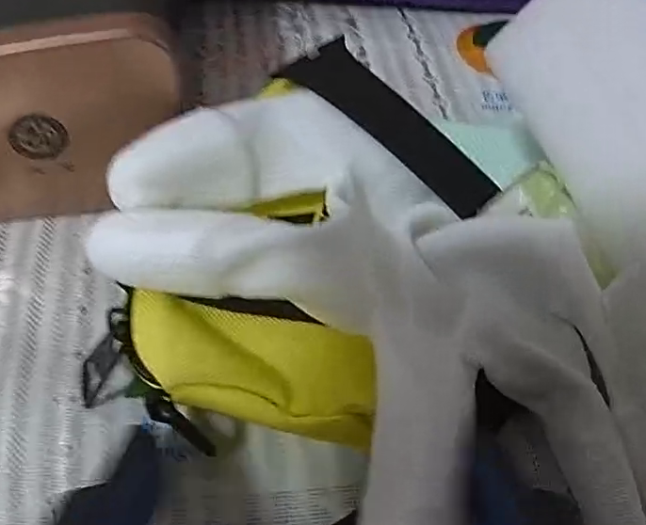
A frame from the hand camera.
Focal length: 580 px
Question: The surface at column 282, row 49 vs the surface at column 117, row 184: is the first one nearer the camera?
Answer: no

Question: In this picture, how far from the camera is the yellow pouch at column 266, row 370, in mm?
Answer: roughly 113 mm

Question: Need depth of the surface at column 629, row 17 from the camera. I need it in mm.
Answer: roughly 116 mm

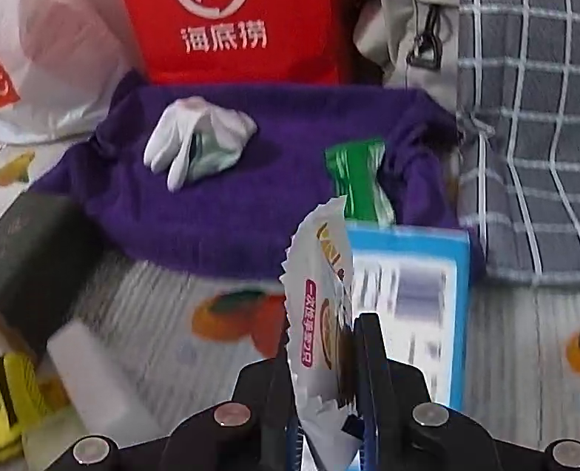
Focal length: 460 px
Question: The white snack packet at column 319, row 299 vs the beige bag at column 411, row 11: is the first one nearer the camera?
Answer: yes

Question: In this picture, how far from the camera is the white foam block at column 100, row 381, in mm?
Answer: roughly 227 mm

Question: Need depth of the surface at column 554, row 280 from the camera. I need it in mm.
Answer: roughly 253 mm

